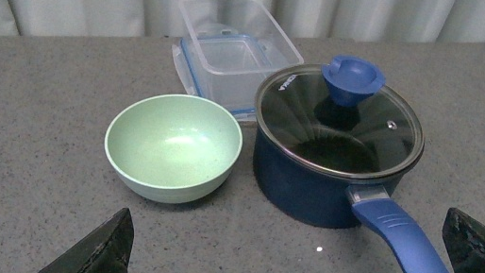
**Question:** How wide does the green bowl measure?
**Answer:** 12.9 cm.

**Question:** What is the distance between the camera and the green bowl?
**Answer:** 42.5 cm.

